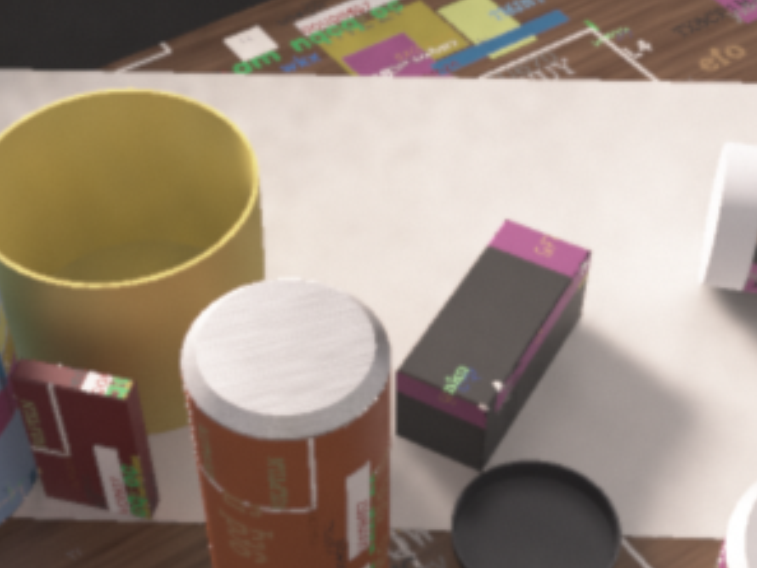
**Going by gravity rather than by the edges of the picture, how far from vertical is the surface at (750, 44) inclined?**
90 degrees

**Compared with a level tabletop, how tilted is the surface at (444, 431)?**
90 degrees

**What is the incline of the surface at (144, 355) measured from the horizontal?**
89 degrees

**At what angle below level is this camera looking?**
47 degrees

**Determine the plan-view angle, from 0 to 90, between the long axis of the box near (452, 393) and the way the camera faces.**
29 degrees

